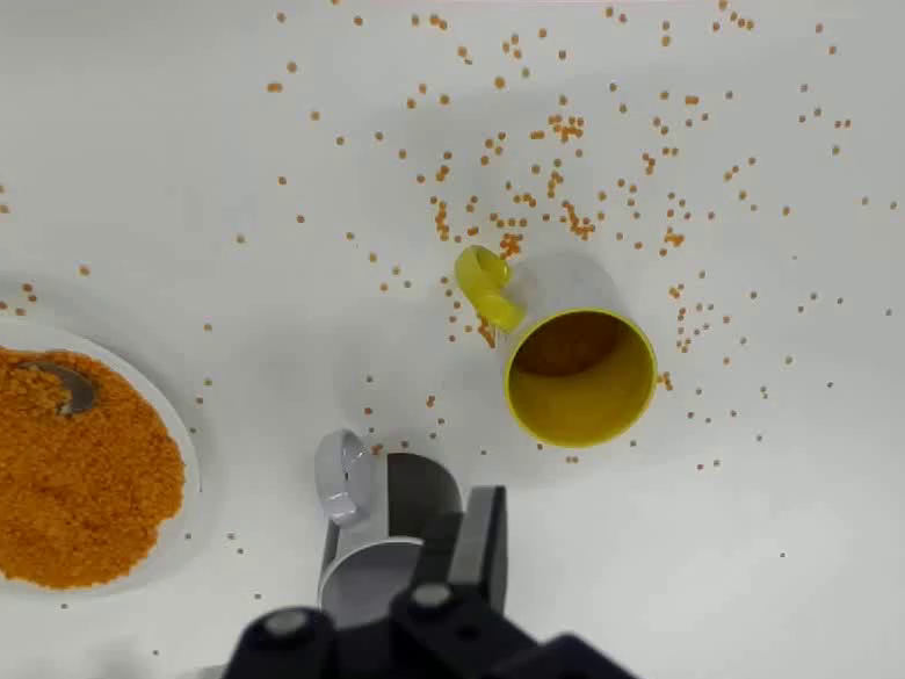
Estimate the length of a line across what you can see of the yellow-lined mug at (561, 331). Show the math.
True size ≈ 11.6 cm
Endpoints: (532, 259), (606, 440)
Apparent size = √((606 - 532)² + (440 - 259)²) = 196 px
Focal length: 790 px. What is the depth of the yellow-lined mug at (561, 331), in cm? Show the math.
Depth = focal length × true size / apparent size = 790 × 11.6 / 196 = 46.8 cm
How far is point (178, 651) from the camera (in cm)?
56.3
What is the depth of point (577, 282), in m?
0.432
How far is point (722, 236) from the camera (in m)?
0.494
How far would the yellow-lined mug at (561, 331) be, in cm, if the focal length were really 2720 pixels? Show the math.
Depth = focal length × true size / apparent size = 2720 × 11.6 / 196 = 161.0 cm
